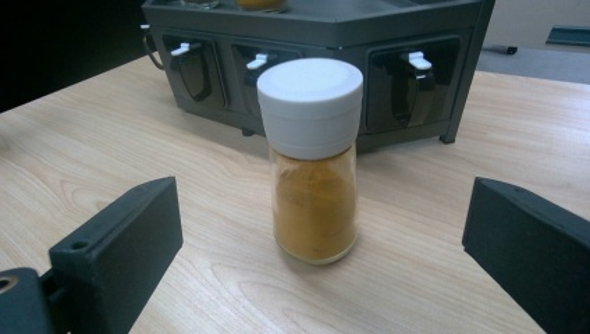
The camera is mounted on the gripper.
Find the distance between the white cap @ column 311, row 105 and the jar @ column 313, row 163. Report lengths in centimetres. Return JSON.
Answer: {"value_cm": 3.9}
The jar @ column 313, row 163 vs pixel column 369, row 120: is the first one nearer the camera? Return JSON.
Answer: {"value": true}
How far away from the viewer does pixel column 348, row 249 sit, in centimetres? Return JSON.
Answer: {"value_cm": 23.1}
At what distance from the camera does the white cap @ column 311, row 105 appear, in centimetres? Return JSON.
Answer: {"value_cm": 15.0}
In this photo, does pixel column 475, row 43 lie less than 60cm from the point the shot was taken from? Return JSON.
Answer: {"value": true}
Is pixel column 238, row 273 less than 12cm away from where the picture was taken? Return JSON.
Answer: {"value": false}
